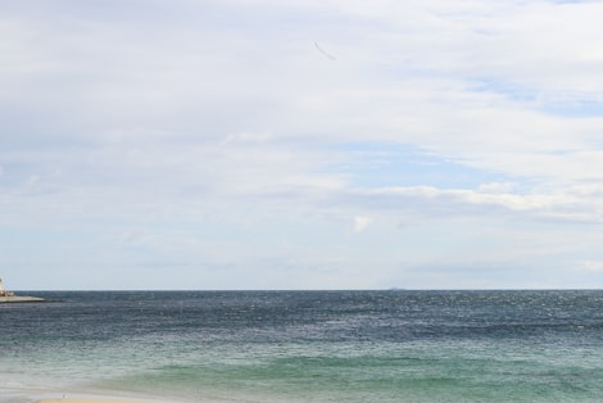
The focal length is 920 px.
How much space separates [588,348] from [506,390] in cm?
2110

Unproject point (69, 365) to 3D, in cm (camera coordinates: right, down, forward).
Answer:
(-1288, 926, 5304)

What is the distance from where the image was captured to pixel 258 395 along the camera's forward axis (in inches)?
1535

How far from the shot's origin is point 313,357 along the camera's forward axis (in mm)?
53796

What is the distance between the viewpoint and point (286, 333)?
7726cm

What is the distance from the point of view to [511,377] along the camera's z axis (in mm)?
42318

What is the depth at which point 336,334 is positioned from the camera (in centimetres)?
7433

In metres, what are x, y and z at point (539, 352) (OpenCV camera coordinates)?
(14.53, 9.25, 54.76)

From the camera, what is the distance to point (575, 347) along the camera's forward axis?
58094 millimetres

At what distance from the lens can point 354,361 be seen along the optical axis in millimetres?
50807

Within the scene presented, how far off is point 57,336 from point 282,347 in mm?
23414

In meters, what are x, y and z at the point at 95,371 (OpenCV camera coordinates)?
(-10.68, 8.98, 49.36)

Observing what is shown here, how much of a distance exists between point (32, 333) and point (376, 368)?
44.4 m

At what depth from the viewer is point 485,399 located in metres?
36.1

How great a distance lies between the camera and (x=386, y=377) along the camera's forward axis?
4304cm
